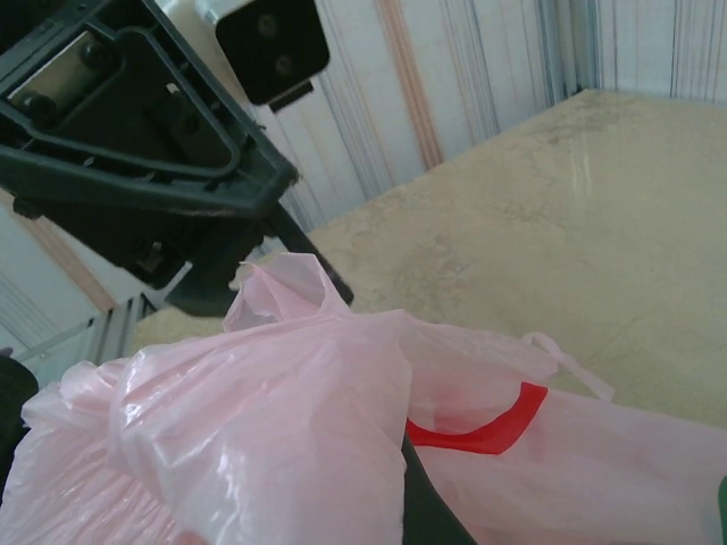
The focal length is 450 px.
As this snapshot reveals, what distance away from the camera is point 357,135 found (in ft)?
2.10

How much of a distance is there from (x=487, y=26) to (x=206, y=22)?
58.3 centimetres

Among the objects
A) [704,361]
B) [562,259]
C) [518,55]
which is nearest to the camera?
[704,361]

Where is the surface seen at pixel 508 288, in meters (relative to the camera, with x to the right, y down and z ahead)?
(0.125, 0.016, 0.380)

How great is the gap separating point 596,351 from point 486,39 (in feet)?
1.69

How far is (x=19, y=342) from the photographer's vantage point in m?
0.61

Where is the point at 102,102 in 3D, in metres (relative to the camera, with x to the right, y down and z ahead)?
(-0.077, -0.050, 0.132)

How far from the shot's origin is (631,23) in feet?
1.92

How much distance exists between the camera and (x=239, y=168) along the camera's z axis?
4.45 inches

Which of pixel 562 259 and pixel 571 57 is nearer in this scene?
pixel 562 259

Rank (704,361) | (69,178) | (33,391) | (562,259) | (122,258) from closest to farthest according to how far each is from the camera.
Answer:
(69,178)
(122,258)
(704,361)
(33,391)
(562,259)

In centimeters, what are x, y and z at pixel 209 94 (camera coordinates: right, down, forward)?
(-4.1, -4.8, 12.2)

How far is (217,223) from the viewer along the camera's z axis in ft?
0.48

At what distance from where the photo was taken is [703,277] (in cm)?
31.8

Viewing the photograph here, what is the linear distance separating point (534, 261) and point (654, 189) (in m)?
0.14

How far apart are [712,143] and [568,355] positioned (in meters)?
0.31

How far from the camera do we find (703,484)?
217 millimetres

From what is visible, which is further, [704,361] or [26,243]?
[26,243]

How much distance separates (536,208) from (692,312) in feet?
0.62

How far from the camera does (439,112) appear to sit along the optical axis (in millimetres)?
666

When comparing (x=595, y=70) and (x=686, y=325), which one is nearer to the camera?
(x=686, y=325)

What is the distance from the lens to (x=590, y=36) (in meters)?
0.65

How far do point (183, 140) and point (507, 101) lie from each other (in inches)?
25.70
